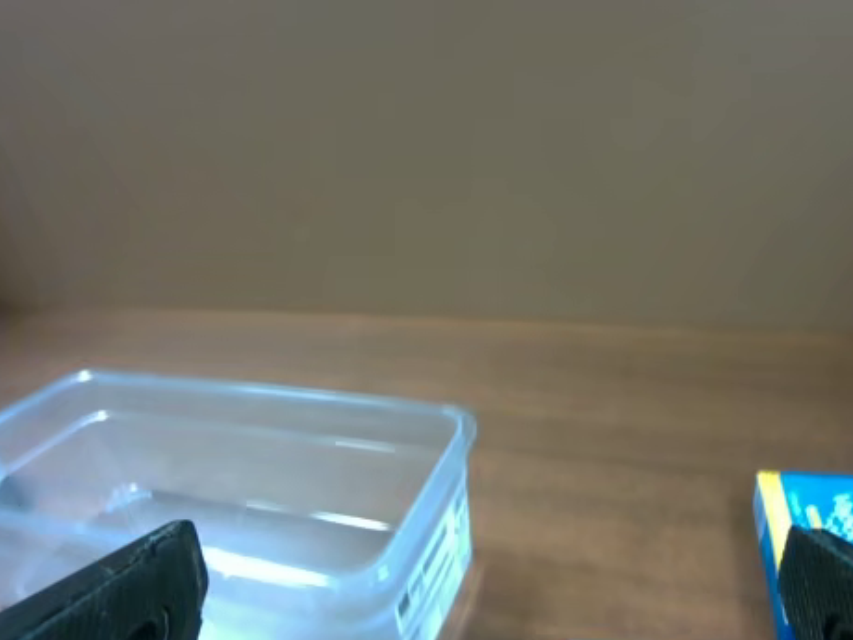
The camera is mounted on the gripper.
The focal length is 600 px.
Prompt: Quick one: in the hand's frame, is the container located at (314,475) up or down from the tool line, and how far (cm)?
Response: Down by 18.0 centimeters

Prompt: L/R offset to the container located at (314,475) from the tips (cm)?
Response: Left by 13.0 centimeters

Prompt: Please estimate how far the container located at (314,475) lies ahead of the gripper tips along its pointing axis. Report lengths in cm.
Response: 24.9 centimeters

